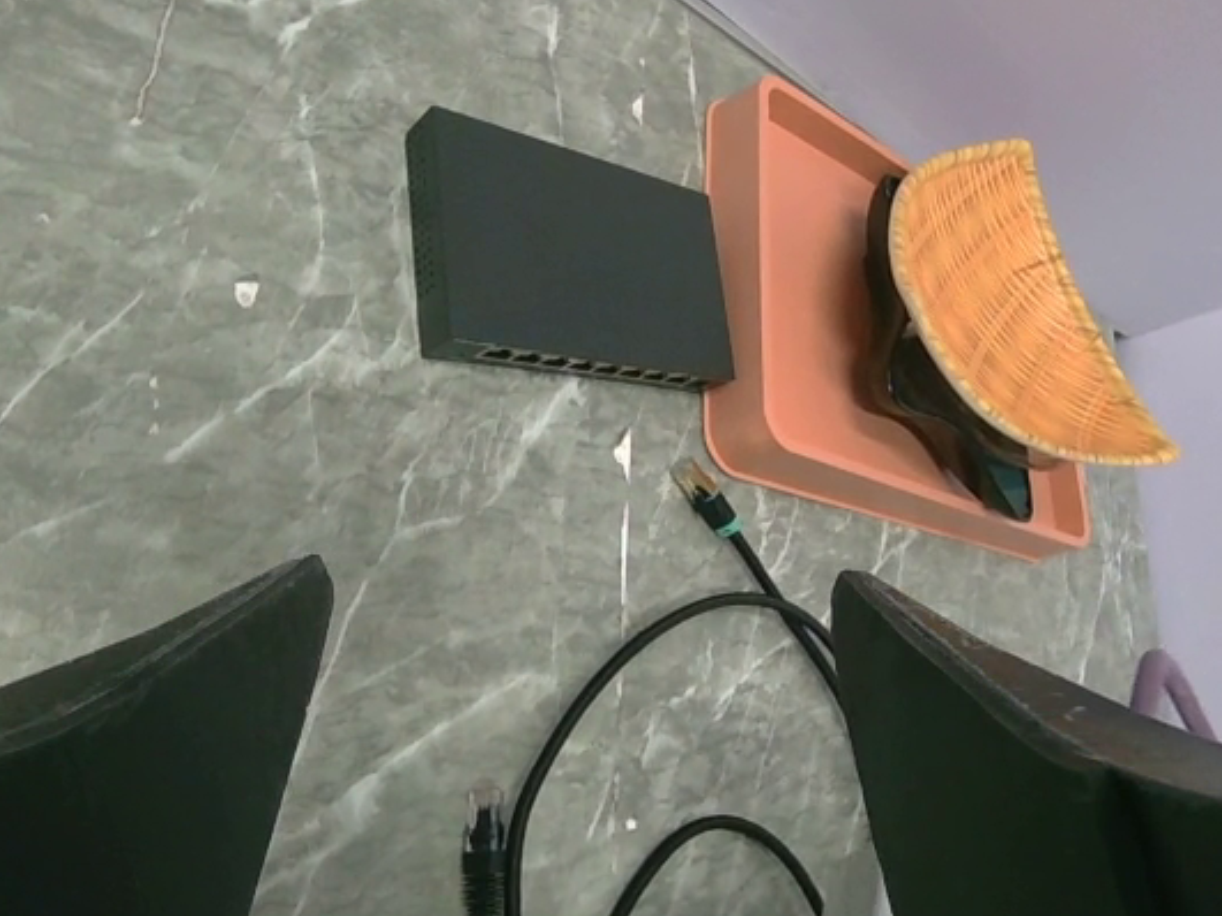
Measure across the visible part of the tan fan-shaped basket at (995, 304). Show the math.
True size ≈ 19.5 cm
Edge pixels: (935, 160), (1082, 459)
Size in pixels = √((1082 − 935)² + (459 − 160)²) = 333 px
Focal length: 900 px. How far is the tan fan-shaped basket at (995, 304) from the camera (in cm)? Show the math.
Distance from the camera = focal length × true size / size in pixels = 900 × 19.5 / 333 = 52.7 cm
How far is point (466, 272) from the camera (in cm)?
35.5
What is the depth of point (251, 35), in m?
0.34
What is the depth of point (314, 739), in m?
0.30
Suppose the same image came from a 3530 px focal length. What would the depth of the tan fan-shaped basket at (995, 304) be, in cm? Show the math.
Distance from the camera = focal length × true size / size in pixels = 3530 × 19.5 / 333 = 206.7 cm
